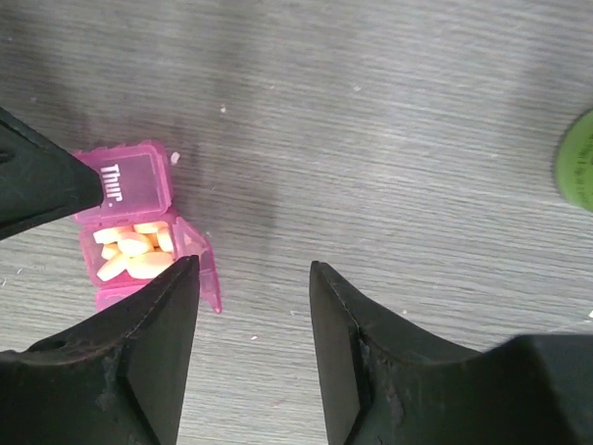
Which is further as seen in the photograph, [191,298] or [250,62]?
[250,62]

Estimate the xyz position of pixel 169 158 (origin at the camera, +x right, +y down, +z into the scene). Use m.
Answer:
(-0.055, -0.028, 0.178)

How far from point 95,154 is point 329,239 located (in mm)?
107

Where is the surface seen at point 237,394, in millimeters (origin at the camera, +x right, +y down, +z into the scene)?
(-32, 91, 223)

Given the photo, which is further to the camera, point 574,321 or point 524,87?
point 574,321

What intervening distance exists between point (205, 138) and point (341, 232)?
2.96 inches

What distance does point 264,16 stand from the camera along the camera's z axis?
166 mm

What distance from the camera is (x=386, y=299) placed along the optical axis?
0.702 feet

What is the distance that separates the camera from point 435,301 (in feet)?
0.715

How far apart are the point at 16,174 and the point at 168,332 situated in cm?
7.5

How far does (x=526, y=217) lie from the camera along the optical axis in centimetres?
20.9

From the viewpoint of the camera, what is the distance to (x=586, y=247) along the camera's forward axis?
0.218 m

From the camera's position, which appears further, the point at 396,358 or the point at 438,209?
the point at 438,209

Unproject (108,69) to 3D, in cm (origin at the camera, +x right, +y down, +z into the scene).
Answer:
(-7.6, -6.2, 16.4)

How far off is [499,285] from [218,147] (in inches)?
6.04

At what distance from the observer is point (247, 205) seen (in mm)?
190

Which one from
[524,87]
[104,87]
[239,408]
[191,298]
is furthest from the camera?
[239,408]

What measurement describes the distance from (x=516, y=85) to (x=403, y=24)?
56 millimetres

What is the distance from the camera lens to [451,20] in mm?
175

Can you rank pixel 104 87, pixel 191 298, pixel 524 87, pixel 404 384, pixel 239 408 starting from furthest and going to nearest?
pixel 239 408 > pixel 524 87 > pixel 104 87 > pixel 191 298 > pixel 404 384

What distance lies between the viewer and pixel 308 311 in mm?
211

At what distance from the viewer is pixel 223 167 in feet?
0.599

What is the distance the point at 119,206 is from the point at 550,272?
20.6 centimetres
